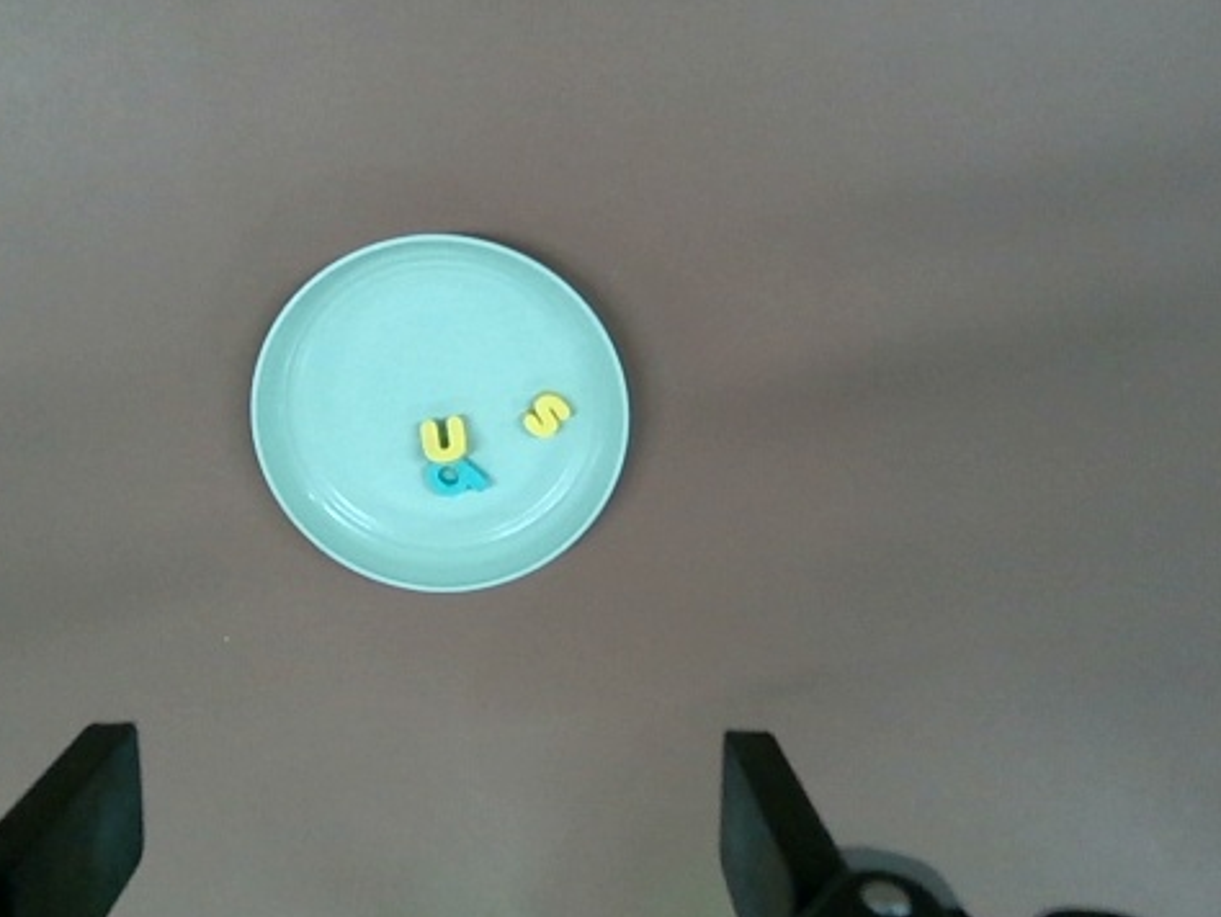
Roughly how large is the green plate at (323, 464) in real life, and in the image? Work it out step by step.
Physical span ≈ 19.8 cm
Edges: (251, 413), (629, 413)
Span in pixels = 629 - 251 = 378 px
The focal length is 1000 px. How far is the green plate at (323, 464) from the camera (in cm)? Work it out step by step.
Distance from the camera = focal length * physical span / span in pixels = 1000 * 19.8 / 378 = 52.4 cm
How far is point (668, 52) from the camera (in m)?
0.487
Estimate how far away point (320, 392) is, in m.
0.538
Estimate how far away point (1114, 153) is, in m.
0.498
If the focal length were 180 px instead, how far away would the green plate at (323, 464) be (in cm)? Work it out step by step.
Distance from the camera = focal length * physical span / span in pixels = 180 * 19.8 / 378 = 9.4 cm
